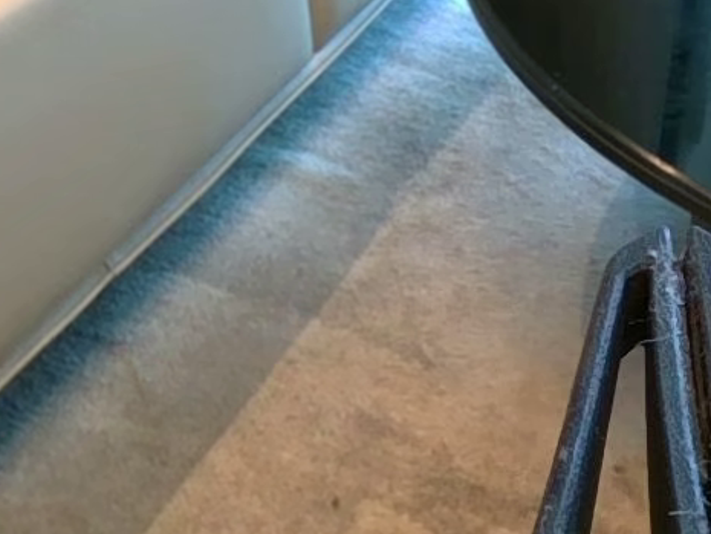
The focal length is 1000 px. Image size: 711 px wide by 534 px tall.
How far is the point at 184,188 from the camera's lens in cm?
109.1

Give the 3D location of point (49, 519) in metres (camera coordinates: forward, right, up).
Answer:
(0.983, -0.269, -0.231)

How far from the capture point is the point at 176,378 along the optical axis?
108.5 centimetres

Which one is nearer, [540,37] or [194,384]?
[540,37]

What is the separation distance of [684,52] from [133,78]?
506 millimetres

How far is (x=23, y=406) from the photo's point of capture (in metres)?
1.091

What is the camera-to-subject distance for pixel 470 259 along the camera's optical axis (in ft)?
3.776

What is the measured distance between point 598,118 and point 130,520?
23.55 inches

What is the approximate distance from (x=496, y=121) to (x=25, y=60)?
66.0 centimetres

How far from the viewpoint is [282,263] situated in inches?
47.03

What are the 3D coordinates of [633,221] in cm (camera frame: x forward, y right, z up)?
(112.1, 31.7, 5.3)

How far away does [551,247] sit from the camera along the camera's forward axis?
3.761 feet

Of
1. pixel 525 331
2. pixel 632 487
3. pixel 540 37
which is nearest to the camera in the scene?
pixel 540 37

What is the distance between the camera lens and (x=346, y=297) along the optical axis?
3.729ft

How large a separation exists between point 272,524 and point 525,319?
337 millimetres

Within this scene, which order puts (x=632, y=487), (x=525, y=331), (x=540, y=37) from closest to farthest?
1. (x=540, y=37)
2. (x=632, y=487)
3. (x=525, y=331)

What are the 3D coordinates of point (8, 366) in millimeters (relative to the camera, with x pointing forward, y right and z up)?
(925, -282, -86)

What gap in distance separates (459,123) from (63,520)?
67.9cm

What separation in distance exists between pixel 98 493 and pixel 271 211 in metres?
0.406

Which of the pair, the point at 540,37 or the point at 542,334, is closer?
the point at 540,37

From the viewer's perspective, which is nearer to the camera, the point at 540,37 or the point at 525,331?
the point at 540,37

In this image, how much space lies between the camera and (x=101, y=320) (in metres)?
1.166

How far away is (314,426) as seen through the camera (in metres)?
1.014
